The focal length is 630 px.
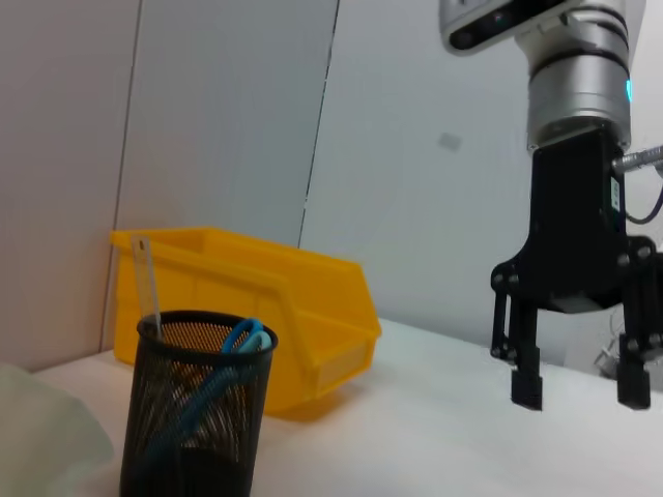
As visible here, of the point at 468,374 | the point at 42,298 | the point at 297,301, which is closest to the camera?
the point at 42,298

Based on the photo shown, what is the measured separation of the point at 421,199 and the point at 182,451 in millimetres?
602

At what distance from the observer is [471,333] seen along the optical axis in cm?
87.0

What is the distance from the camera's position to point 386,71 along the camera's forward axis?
882 mm

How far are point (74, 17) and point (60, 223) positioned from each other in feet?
0.539

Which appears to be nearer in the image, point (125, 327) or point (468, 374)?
point (125, 327)

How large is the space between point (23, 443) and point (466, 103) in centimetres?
68.0

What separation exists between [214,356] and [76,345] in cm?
29.1

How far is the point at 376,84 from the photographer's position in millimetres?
889

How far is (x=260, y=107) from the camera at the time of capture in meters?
0.768

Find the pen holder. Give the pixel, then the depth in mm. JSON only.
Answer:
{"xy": [198, 415], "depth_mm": 349}

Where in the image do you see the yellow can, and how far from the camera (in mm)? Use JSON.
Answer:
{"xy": [281, 312], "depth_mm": 487}

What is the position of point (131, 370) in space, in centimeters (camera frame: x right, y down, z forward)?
(-17.3, 10.7, 56.9)

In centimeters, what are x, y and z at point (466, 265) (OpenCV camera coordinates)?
(19.5, 1.9, 86.7)

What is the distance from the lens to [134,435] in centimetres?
36.3

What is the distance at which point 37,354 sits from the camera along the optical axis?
1.769 ft

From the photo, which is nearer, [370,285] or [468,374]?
[468,374]

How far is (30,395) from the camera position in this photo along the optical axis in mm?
382

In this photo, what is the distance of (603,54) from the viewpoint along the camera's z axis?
1.144ft
